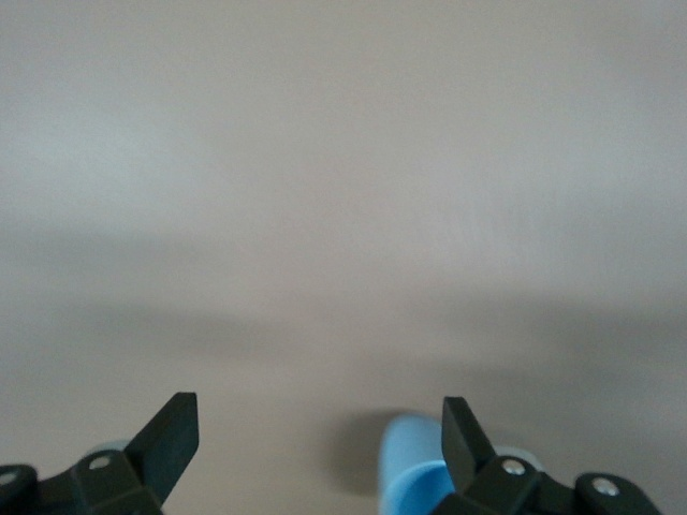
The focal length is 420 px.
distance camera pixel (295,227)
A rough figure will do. About 0.37 m.
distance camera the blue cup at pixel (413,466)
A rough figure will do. About 0.27 m.
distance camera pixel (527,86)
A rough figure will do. About 0.36 m.
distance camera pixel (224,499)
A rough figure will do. About 0.38 m.
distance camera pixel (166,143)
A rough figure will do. About 0.36 m.
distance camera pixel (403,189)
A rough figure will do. About 0.37 m.
